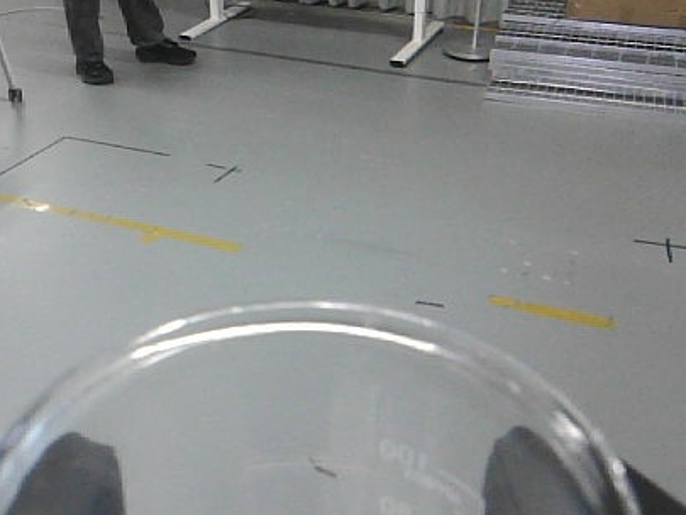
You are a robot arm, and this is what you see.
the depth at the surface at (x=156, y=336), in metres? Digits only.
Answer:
0.12
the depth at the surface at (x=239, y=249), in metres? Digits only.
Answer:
2.25
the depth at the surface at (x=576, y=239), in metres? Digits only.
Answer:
2.34
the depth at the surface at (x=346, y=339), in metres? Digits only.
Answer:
0.12
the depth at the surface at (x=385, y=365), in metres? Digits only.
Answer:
0.12
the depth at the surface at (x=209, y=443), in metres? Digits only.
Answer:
0.16
